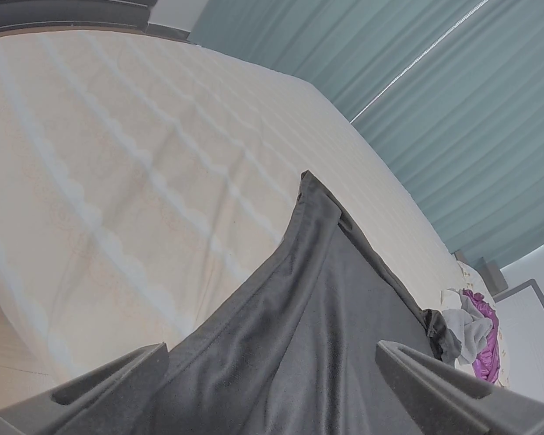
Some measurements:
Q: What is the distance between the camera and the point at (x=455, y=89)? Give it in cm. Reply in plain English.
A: About 110 cm from the camera.
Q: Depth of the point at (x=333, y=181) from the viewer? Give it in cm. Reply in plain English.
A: Approximately 48 cm.
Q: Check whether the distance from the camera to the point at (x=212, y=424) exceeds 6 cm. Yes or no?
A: Yes.
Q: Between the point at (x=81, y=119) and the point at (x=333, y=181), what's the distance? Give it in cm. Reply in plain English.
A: That's roughly 45 cm.
